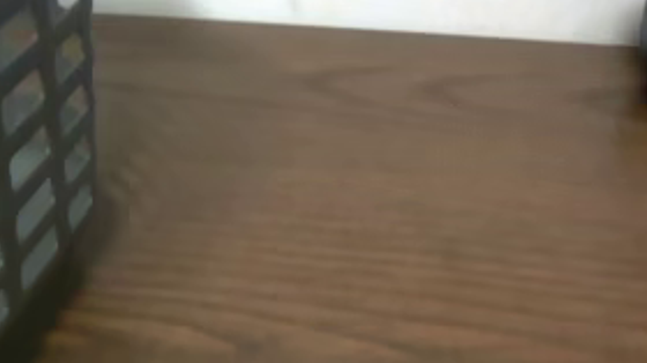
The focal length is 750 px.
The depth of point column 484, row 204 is 415 millimeters.
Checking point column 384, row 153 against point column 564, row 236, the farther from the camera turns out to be point column 384, row 153.
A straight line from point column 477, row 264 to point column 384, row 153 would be 111 millimeters long.
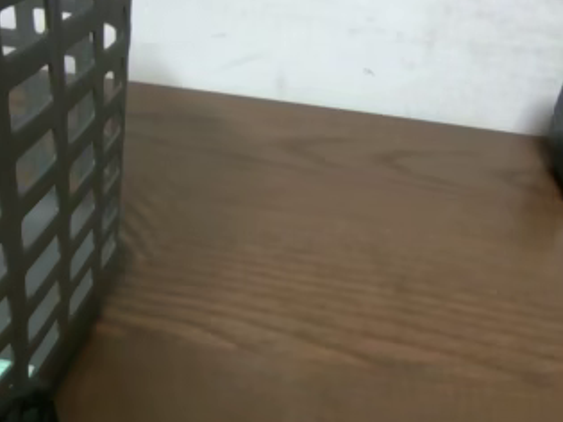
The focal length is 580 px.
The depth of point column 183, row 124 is 551 millimeters.
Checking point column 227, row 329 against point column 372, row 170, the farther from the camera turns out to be point column 372, row 170.
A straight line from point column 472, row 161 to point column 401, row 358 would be 272 millimeters long.
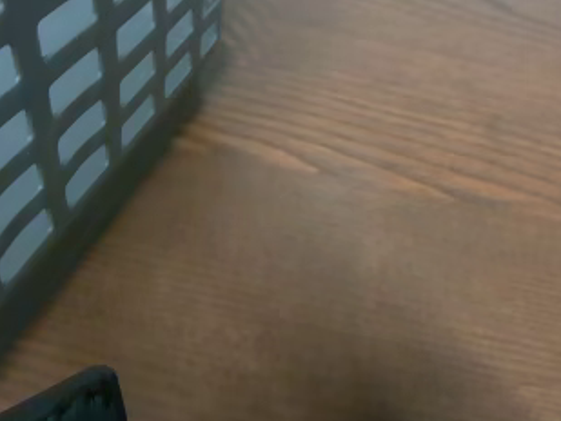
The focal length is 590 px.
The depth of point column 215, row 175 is 316 millimeters.
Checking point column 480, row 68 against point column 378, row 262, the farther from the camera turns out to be point column 480, row 68.
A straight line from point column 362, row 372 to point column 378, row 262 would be 58 millimeters long.
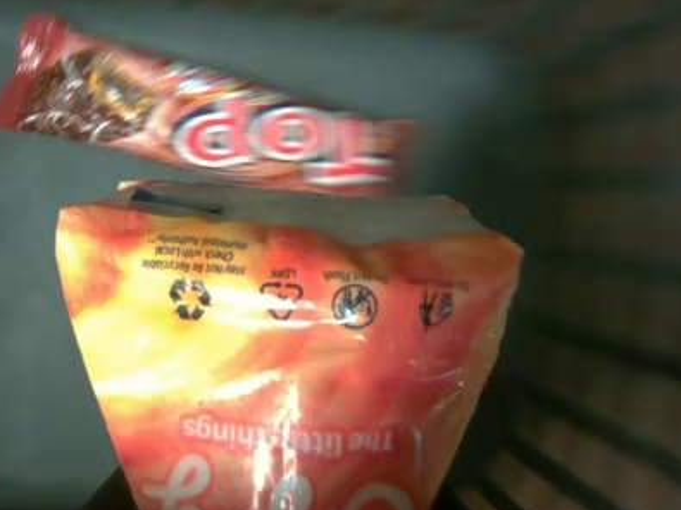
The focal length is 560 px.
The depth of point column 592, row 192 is 260 millimeters.
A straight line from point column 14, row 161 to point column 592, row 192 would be 252 millimeters long.
